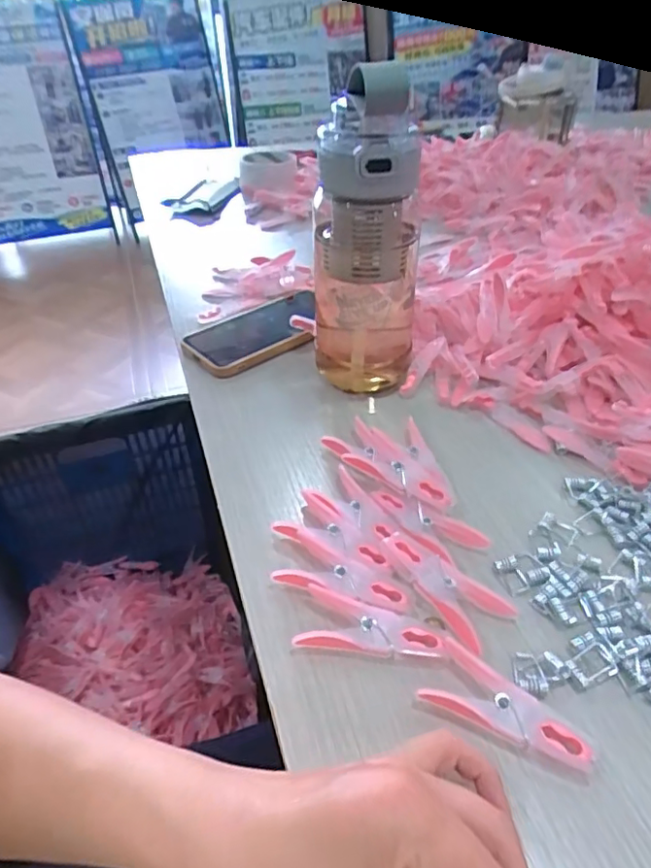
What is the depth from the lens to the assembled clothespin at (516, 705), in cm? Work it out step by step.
Edges: (420, 689), (587, 771)
Real size parallel to the image plane: about 8.8 cm
Size in pixels = sqrt((587 - 420)^2 + (771 - 689)^2) = 186 px
Focal length: about 580 px
Distance = focal length * real size / size in pixels = 580 * 8.8 / 186 = 27.4 cm
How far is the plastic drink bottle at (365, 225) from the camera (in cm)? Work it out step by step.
Edges: (370, 62), (361, 393)
Real size parallel to the image plane: about 24.6 cm
Size in pixels = sqrt((370 - 361)^2 + (393 - 62)^2) = 331 px
Distance = focal length * real size / size in pixels = 580 * 24.6 / 331 = 43.1 cm
